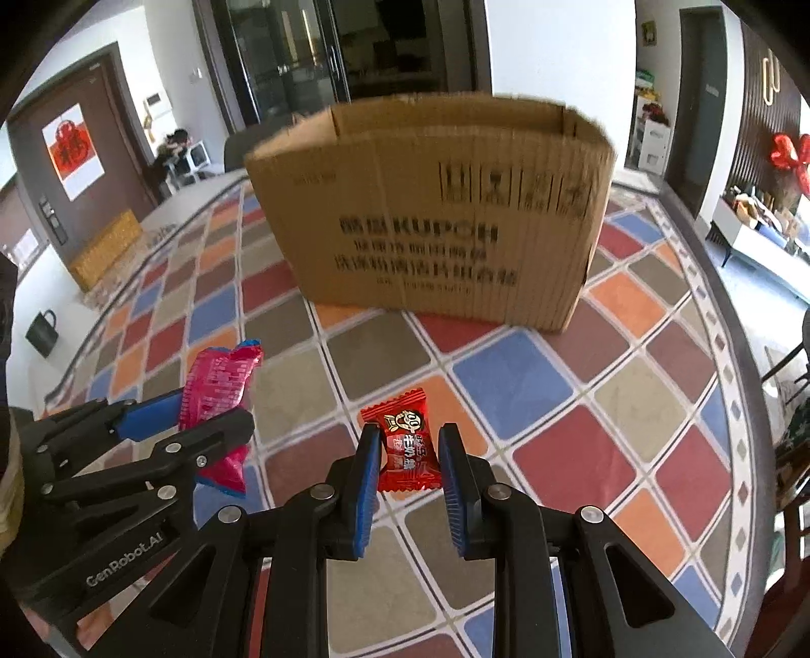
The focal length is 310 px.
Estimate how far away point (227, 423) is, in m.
0.115
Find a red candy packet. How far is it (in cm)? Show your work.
Location: (405, 446)
Opposite edges: (391, 398), (408, 492)
Apparent size = sqrt((408 - 391)^2 + (492 - 398)^2) = 96 px
Actual size ≈ 3.6 cm
Depth = focal length * actual size / apparent size = 310 * 3.6 / 96 = 11.6 cm
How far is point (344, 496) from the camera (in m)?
0.074
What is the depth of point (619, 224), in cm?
31.4
